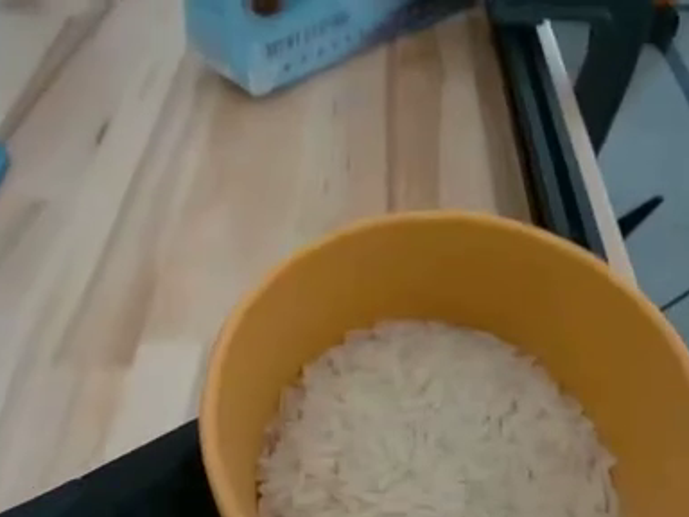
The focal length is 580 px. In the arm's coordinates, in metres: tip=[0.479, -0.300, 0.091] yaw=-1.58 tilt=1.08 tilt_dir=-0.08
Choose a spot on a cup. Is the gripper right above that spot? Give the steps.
Cup: pixel (460, 431)
Spot straight below the gripper: (459, 426)
Gap right in the picture ≈ -0.001 m
Gap up in the picture ≈ -0.004 m
Picture right, in the arm's axes = (cos(yaw), sin(yaw)) = (cos(-1.58), sin(-1.58)) = (-0.009, -1.000)
Picture up, in the arm's axes = (-sin(yaw), cos(yaw)) = (1.000, -0.009)
Move = gap right · picture right + gap up · picture up = -0.001 · (-0.009, -1.000) + (-0.004) · (1.000, -0.009) = (-0.004, 0.001) m
Target = tip + move = (0.479, -0.300) + (-0.004, 0.001) = (0.475, -0.299) m
Distance to move = √((-0.004)² + 0.001²) = 0.004 m
Lined up (within 0.02 m)? 0.004 < 0.02, so yes
